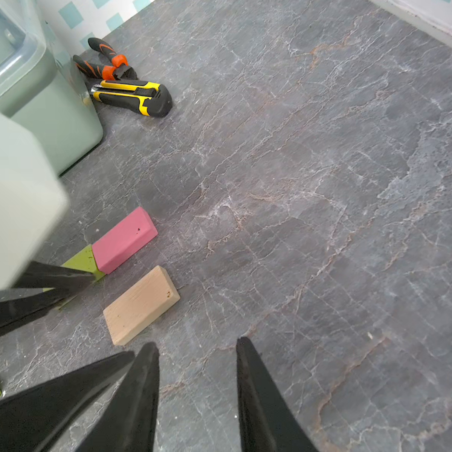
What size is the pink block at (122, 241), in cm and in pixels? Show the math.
Physical size ≈ 6.3 cm
Edge pixels: (96, 263), (150, 218)
Size in the image = √((150 − 96)² + (263 − 218)²) = 70 px
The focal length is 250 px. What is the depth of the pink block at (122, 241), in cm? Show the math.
Depth = focal length × physical size / size in the image = 250 × 6.3 / 70 = 22.5 cm
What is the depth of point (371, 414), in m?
0.14
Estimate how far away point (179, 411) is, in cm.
17.3
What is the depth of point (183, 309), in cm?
20.1
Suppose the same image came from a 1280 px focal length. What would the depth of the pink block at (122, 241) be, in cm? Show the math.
Depth = focal length × physical size / size in the image = 1280 × 6.3 / 70 = 115.2 cm
